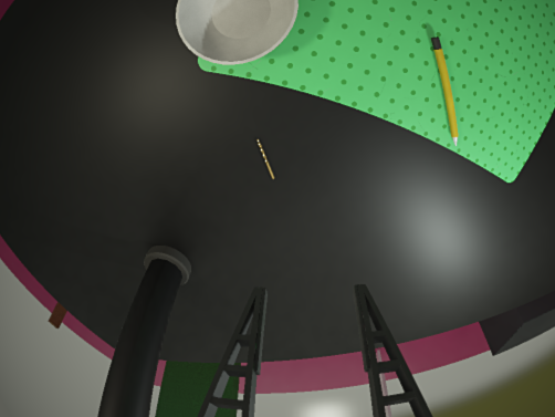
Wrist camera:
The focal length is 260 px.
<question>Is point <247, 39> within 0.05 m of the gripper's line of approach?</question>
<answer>no</answer>
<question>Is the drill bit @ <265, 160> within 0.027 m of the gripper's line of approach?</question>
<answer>no</answer>
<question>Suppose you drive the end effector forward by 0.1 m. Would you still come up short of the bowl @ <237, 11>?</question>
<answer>yes</answer>
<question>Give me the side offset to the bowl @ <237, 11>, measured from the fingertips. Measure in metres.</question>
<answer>left: 0.069 m</answer>
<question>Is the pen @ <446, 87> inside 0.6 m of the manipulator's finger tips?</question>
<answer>yes</answer>
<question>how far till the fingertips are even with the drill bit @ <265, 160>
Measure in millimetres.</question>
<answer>about 217 mm</answer>
